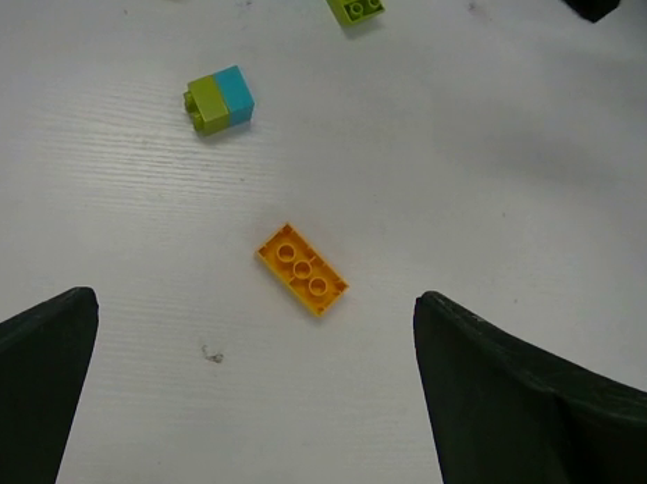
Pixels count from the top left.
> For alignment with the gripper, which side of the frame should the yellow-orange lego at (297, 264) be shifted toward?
left
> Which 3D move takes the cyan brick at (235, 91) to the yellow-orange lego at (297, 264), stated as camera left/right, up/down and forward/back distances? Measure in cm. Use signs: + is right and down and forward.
4.3, 12.2, 0.2
